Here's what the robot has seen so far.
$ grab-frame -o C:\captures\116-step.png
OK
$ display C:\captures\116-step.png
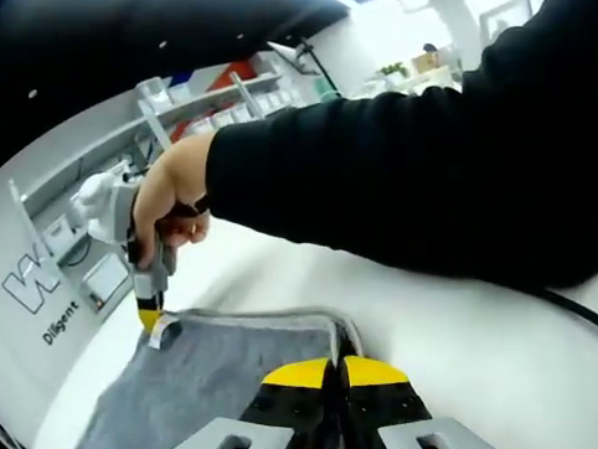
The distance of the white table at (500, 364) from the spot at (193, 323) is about 29.0 cm.
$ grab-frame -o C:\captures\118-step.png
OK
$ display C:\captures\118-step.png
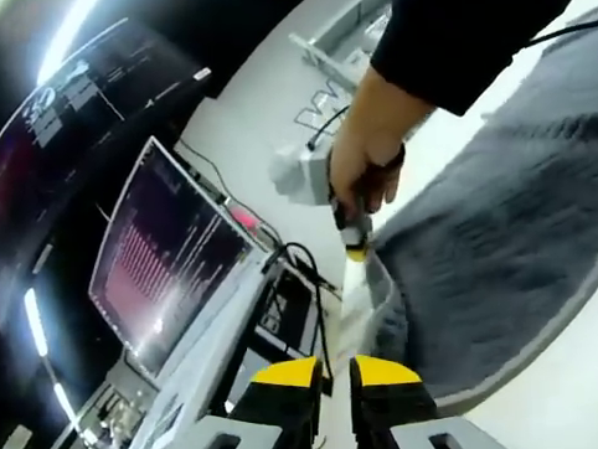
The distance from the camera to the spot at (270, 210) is 278.2 cm.
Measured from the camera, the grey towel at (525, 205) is 15.3 cm away.
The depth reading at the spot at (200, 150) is 282.5 cm.
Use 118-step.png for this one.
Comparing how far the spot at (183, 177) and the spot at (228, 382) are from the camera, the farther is the spot at (183, 177).
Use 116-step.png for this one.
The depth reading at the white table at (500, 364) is 7.7 cm.
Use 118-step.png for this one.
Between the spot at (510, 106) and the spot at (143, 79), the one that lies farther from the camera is the spot at (143, 79).
